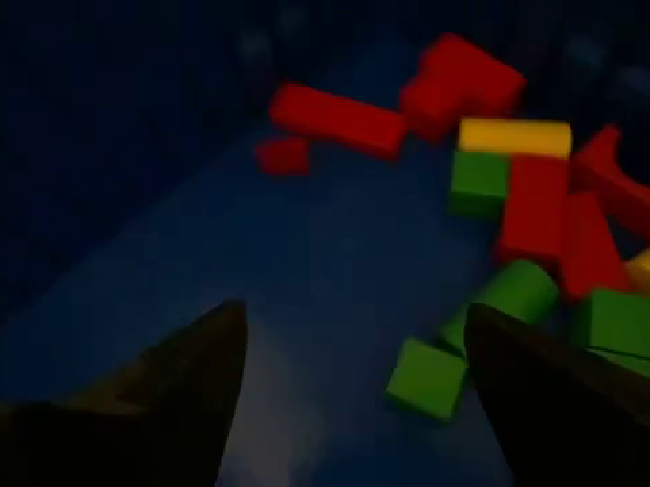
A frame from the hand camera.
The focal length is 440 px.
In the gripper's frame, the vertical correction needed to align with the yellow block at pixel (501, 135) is 2.6 cm up.
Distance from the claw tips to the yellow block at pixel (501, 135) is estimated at 19.7 cm.
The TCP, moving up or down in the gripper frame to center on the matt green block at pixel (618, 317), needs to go 4.8 cm down.
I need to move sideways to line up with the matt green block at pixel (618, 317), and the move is 13.2 cm right.
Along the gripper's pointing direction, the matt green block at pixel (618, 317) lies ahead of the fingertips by 8.4 cm.
